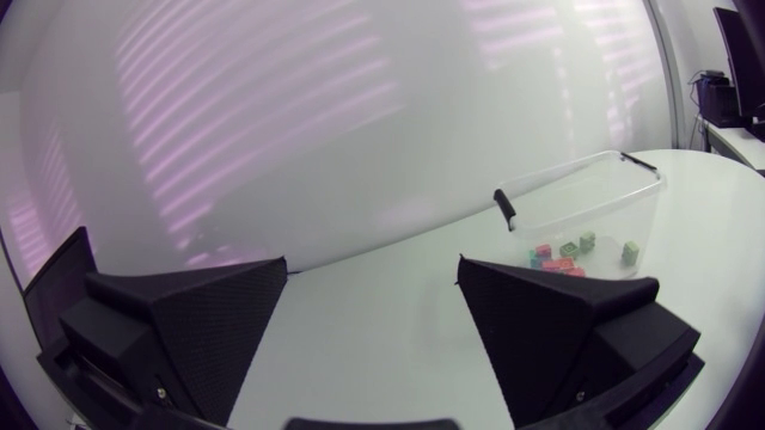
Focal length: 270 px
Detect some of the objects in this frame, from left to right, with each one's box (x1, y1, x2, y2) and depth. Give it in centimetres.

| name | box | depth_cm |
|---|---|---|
| green block | [559, 242, 580, 259] | 30.1 |
| green block | [580, 232, 595, 253] | 28.9 |

